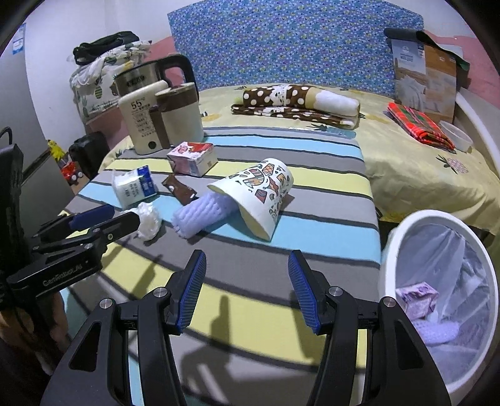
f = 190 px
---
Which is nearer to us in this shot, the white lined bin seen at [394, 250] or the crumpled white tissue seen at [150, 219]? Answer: the white lined bin
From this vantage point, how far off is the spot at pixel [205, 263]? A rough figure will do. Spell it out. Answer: twelve centimetres
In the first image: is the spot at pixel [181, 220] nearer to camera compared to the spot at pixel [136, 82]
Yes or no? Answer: yes
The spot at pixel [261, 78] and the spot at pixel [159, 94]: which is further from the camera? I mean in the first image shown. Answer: the spot at pixel [261, 78]
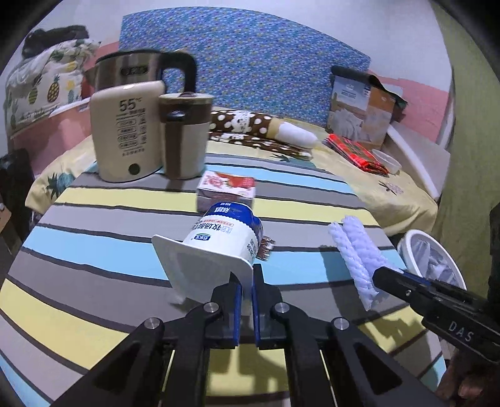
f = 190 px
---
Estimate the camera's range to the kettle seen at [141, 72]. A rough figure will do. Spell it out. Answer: nineteen centimetres
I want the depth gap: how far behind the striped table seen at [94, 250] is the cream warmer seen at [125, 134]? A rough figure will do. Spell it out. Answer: six centimetres
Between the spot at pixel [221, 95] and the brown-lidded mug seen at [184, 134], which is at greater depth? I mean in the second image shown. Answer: the spot at pixel [221, 95]
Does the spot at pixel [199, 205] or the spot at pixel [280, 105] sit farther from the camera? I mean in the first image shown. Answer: the spot at pixel [280, 105]
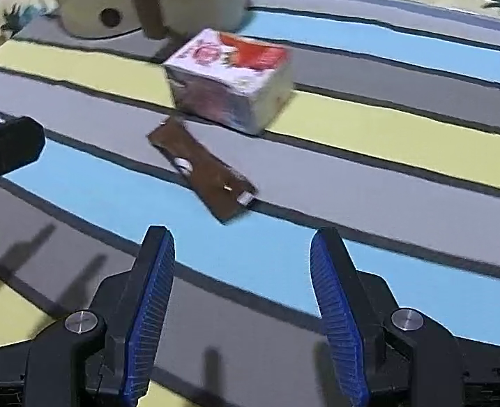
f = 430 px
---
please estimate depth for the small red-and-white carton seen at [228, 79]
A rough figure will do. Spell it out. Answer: twenty-five centimetres
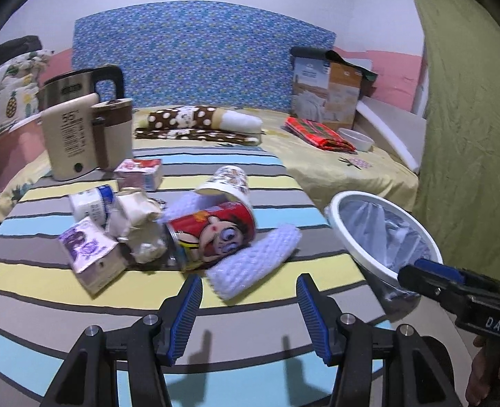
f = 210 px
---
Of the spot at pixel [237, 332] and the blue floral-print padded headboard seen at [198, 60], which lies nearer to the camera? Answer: the spot at pixel [237, 332]
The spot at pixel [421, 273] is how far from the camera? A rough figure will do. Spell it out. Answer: eleven centimetres
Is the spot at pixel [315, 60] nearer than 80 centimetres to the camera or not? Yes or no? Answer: no
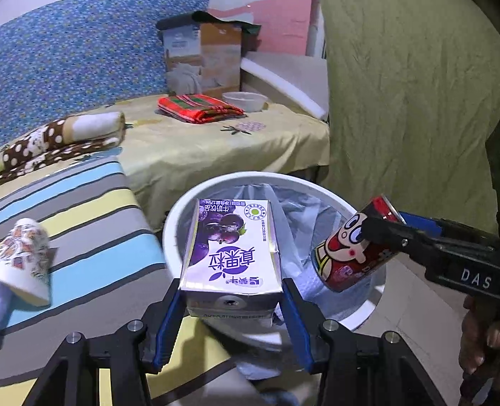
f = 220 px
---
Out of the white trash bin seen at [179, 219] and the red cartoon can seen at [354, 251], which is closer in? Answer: the red cartoon can
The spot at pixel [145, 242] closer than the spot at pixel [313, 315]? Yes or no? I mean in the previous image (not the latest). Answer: no
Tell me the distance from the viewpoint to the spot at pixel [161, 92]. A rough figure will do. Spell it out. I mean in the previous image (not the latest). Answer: one hundred nineteen centimetres
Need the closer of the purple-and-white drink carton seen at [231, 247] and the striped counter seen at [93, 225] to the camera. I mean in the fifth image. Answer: the purple-and-white drink carton
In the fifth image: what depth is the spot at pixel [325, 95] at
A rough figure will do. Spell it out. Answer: eighty-nine centimetres
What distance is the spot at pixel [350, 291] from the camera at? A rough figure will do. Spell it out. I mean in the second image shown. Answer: eighteen centimetres
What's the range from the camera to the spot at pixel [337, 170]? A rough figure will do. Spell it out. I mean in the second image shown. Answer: sixty-eight centimetres
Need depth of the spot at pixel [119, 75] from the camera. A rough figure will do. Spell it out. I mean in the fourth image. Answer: thirty-three centimetres
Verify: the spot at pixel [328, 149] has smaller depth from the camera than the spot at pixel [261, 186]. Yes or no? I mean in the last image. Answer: no
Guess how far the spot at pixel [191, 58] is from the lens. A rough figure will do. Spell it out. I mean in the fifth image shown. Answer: ninety-six centimetres
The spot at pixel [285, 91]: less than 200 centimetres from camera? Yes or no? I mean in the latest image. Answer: yes
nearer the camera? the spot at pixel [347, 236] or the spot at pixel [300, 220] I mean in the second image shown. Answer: the spot at pixel [347, 236]
